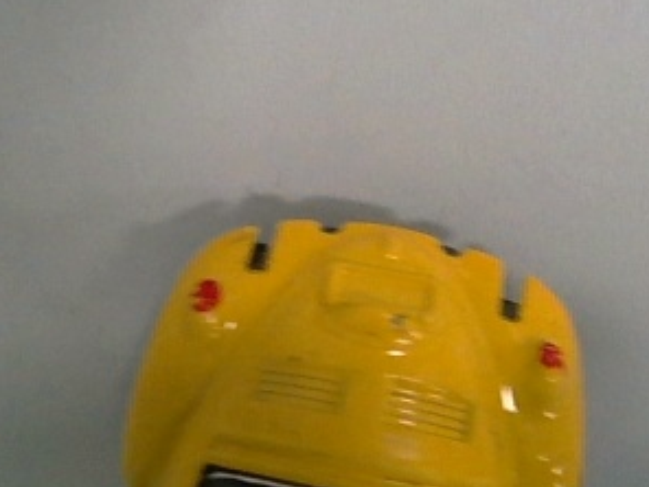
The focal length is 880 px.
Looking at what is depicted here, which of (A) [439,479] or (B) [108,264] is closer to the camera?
(A) [439,479]

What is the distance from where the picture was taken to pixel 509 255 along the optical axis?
3.83 inches

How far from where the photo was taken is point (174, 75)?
9.2 cm

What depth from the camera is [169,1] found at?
0.089 meters

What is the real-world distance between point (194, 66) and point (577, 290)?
1.88 inches

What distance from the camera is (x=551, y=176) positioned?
0.094 metres

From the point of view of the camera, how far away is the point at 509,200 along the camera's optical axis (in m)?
0.095

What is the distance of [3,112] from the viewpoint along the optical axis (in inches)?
3.73

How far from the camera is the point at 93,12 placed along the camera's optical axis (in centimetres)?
9.0

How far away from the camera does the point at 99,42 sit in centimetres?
9.1

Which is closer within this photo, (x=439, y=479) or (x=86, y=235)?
(x=439, y=479)

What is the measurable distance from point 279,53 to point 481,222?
2.8cm

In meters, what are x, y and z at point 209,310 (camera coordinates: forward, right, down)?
(0.085, -0.011, 0.007)

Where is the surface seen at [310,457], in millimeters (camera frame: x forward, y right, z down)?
(76, -1, 19)

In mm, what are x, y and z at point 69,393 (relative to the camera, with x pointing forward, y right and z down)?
(109, -33, 19)

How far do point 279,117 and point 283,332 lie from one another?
0.080ft

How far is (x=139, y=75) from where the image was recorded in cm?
9.2

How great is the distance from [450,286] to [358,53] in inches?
0.99
